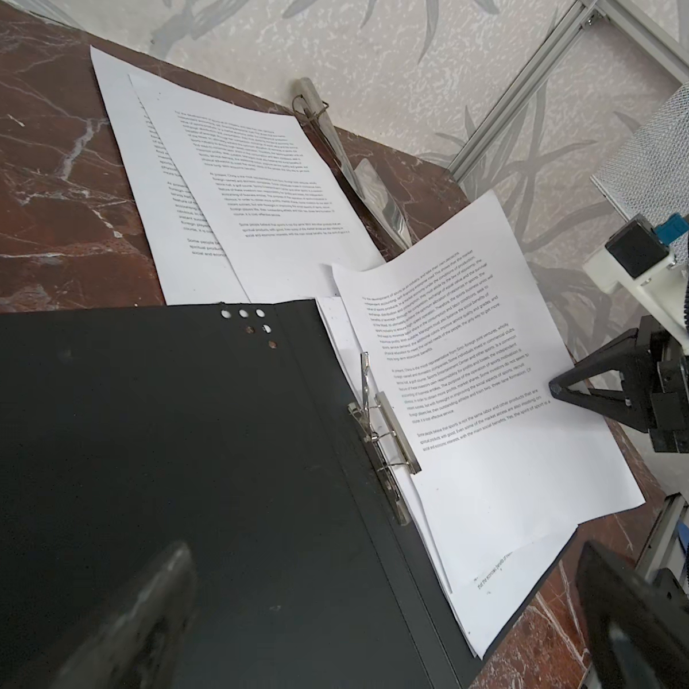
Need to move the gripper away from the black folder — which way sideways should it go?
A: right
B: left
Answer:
A
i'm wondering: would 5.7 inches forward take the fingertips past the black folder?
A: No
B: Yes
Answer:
B
